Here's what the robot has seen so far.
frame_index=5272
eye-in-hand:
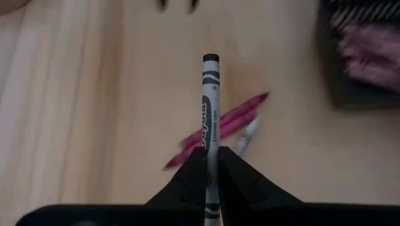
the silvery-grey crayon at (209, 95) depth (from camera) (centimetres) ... 11
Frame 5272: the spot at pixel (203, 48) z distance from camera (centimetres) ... 25
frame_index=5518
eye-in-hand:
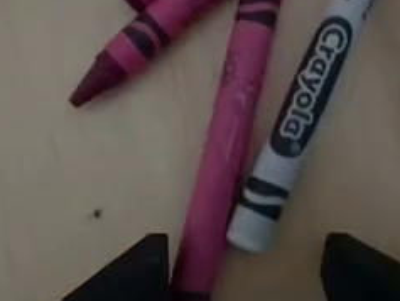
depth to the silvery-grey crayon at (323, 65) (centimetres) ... 10
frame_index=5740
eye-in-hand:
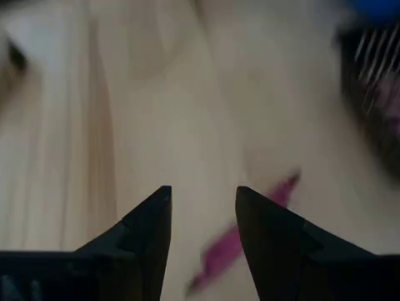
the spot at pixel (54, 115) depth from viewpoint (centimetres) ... 29
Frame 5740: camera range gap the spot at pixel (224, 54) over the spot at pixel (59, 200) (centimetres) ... 4
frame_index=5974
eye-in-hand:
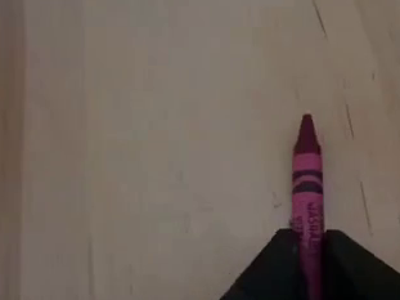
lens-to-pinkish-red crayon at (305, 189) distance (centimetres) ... 10
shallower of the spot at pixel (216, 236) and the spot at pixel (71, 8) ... spot at pixel (216, 236)
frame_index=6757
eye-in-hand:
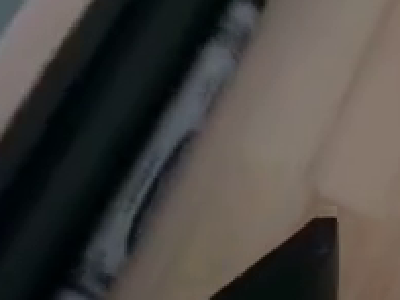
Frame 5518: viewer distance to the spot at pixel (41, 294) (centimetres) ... 11
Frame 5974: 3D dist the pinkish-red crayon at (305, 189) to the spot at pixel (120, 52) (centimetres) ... 7
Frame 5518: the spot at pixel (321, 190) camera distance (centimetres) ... 10
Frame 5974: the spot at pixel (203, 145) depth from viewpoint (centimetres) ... 11
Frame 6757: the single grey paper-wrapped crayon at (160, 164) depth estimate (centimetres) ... 14
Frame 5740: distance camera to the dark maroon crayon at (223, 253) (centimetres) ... 18
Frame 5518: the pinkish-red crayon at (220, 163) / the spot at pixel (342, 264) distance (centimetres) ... 3
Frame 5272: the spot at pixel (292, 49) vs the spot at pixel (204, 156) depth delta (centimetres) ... 14
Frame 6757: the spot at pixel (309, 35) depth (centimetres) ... 15
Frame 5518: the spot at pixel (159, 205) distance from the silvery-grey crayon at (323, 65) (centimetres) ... 4
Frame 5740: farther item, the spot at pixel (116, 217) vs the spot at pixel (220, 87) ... spot at pixel (220, 87)
